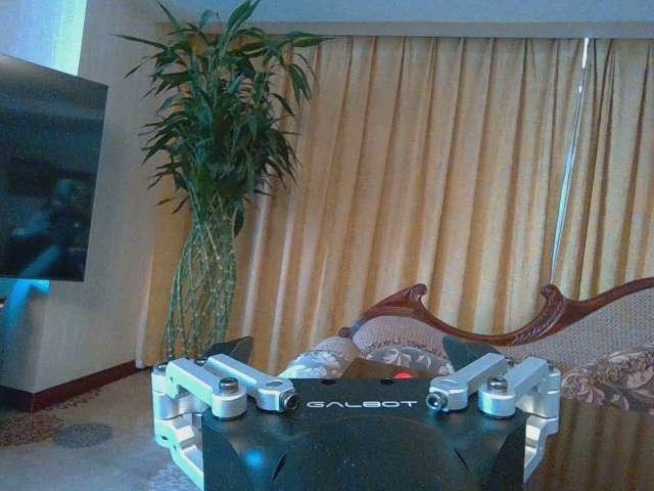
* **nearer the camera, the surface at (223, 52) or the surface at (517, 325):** the surface at (223, 52)
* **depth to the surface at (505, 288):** 2.26 meters
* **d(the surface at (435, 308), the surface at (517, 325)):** 0.44 meters
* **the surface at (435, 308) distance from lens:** 2.34 meters
